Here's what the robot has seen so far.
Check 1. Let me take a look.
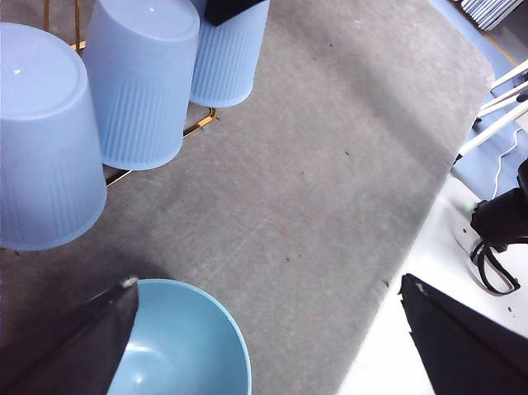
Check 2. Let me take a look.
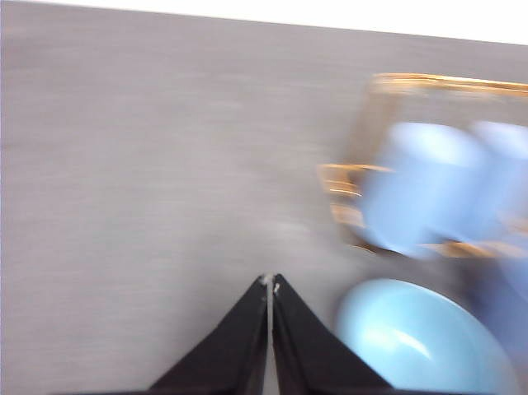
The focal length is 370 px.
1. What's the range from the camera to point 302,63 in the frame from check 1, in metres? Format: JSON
{"answer_m": 0.498}
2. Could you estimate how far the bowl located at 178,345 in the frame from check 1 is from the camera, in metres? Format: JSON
{"answer_m": 0.261}
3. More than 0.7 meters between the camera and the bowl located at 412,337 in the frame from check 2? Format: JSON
{"answer": false}
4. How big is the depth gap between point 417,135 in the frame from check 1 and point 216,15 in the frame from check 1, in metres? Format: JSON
{"answer_m": 0.290}
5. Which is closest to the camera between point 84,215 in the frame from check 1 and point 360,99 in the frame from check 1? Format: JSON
{"answer": "point 84,215 in the frame from check 1"}
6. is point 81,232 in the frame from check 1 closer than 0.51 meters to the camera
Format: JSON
{"answer": true}
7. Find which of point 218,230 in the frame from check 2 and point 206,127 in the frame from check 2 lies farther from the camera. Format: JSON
{"answer": "point 206,127 in the frame from check 2"}
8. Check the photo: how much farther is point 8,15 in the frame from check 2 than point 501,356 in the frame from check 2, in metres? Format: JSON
{"answer_m": 0.267}
